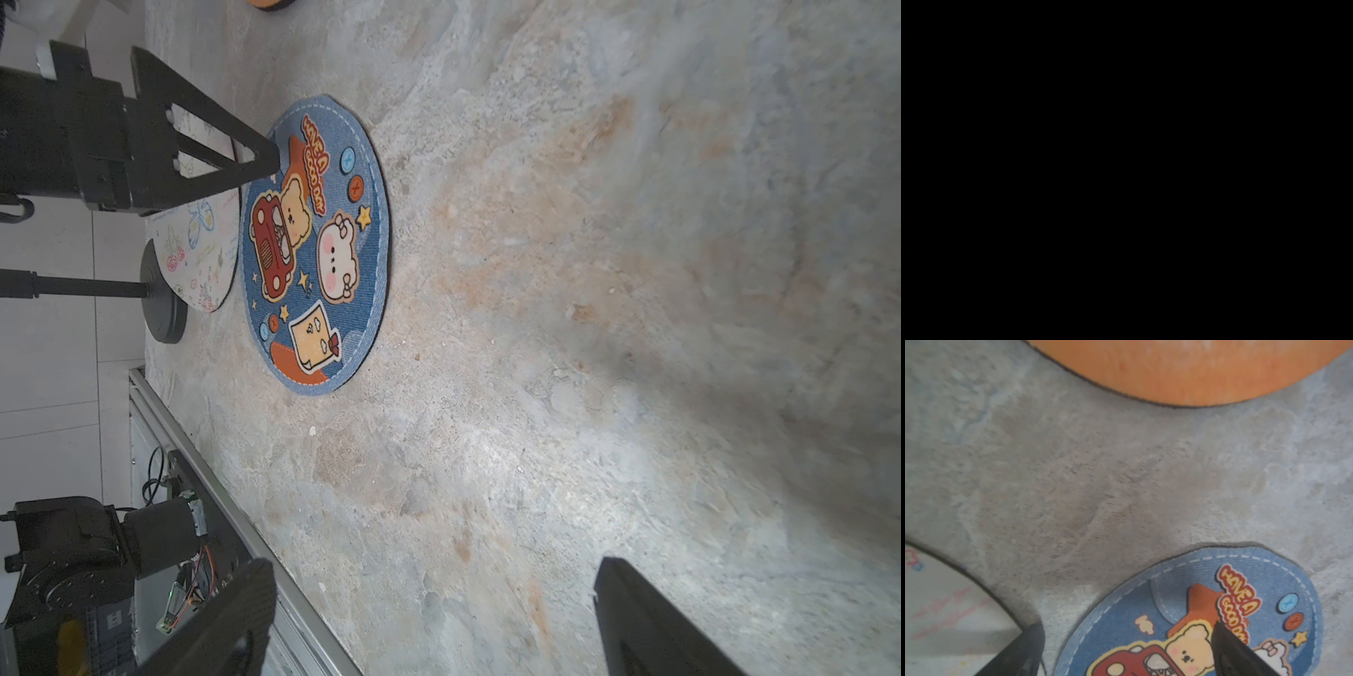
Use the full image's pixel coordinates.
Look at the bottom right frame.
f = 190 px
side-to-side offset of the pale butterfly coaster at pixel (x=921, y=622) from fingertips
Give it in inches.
left 3.5 inches

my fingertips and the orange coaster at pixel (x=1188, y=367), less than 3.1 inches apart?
no

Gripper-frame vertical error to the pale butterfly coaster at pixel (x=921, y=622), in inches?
up 0.6 inches

